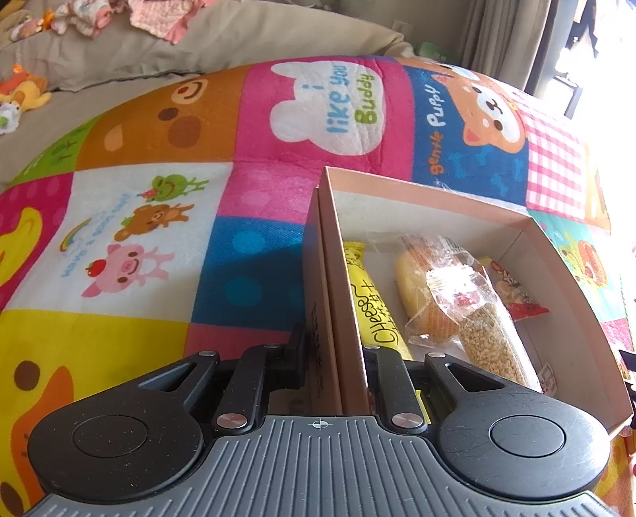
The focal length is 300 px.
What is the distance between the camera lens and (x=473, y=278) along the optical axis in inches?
6.82

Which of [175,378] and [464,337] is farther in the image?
[464,337]

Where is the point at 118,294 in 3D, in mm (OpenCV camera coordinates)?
(-132, 21, 158)

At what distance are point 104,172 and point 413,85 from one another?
376 millimetres

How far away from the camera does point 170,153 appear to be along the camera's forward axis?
26.4 cm

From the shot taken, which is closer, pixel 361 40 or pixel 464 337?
pixel 464 337

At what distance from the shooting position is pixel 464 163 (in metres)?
0.328

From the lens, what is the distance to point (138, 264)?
17.8 cm

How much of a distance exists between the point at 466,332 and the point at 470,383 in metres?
0.083

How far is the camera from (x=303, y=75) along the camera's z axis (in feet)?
0.953

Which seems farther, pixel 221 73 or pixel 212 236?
pixel 221 73

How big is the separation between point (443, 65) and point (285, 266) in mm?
445

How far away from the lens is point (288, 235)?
0.220m

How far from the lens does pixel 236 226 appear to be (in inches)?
8.58

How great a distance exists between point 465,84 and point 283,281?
38.4cm

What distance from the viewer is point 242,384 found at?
71 millimetres

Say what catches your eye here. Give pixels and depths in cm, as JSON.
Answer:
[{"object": "sesame bar", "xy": [489, 338], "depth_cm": 14.1}, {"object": "red snack packet", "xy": [516, 294], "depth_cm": 20.5}, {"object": "wrapped bun", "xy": [421, 294], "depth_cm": 16.4}, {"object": "pink open box", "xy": [433, 203], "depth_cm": 19.6}, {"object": "yellow cheese stick", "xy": [373, 310], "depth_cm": 15.4}, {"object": "beige sofa", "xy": [238, 35], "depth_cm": 67.1}]

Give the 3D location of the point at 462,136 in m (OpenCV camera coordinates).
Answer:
(0.176, -0.160, 0.321)
